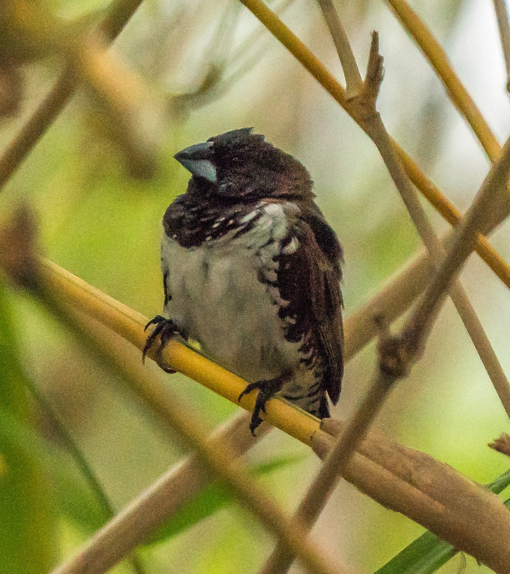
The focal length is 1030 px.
Checking: how far is the bird from my camera right now? Give it in cm. 28.1
Range to pixel x=9, y=113? Give it in cm. 24.3
How far from the camera would you say pixel x=278, y=417 is? Give it in cm. 21.6
Tell me how far it is between the bird @ x=254, y=272 and pixel x=66, y=174. Give it in cm. 6.0
Estimate how far from the lens pixel x=66, y=174 is. Give it in cm. 28.9
What's the z-distance of pixel x=55, y=189 from the camera? Give it in cm. 28.5
